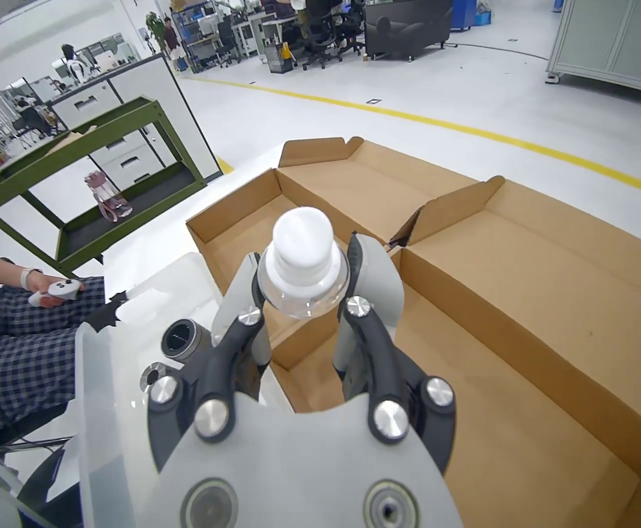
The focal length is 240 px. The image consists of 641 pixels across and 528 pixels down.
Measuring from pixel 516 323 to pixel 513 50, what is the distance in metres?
4.300

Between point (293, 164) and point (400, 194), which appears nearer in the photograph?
point (400, 194)

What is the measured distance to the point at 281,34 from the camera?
3.618m

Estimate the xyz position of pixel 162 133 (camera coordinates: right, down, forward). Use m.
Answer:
(-0.719, -0.575, 1.122)

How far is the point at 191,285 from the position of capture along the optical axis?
0.378 meters

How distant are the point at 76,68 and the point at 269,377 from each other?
746.6cm

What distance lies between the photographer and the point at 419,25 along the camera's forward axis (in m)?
2.755

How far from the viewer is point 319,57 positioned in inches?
143.30

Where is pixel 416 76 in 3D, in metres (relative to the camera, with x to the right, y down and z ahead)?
(1.183, -1.988, 2.571)

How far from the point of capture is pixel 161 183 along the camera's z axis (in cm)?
115.8

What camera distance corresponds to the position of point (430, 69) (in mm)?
2654

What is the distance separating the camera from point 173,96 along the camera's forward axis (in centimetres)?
163.1

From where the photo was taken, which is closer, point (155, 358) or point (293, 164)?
point (155, 358)

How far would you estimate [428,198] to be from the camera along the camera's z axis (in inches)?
17.61

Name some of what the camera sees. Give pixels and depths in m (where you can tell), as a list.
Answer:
- black ring [179,339]
- small clear bottle [303,241]
- bin [96,381]: 0.284 m

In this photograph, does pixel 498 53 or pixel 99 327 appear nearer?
pixel 99 327

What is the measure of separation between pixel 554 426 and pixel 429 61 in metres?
3.957

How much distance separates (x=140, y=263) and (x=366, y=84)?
311.8 cm
